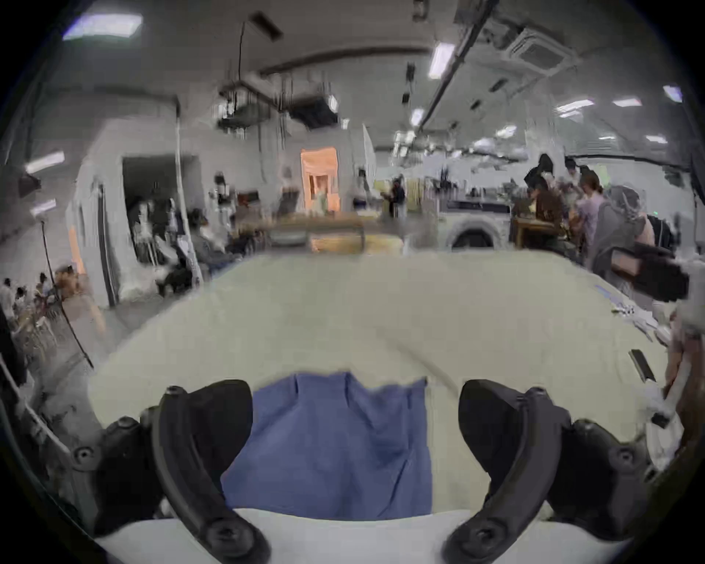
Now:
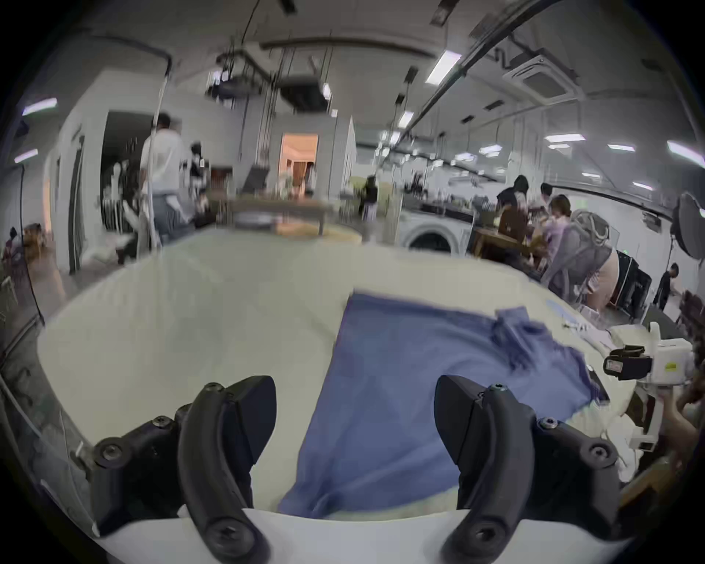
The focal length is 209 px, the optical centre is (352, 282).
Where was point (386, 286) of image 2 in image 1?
[447, 295]
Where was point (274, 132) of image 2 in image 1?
[291, 152]
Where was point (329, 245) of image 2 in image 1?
[374, 258]
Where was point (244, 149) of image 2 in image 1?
[267, 173]
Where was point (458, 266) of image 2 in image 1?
[506, 262]
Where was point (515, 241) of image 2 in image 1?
[553, 224]
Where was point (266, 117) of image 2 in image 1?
[280, 139]
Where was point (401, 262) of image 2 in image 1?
[452, 267]
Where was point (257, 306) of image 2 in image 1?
[329, 336]
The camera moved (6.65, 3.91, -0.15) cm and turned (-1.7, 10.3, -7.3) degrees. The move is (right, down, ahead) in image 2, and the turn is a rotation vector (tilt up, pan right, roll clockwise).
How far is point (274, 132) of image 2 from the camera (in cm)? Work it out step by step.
Match in image 1: (291, 152)
Lens distortion: too large to triangulate
Depth ≈ 481.8 cm
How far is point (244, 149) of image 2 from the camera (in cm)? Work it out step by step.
Match in image 1: (267, 173)
Lens distortion: too large to triangulate
Depth ≈ 445.6 cm
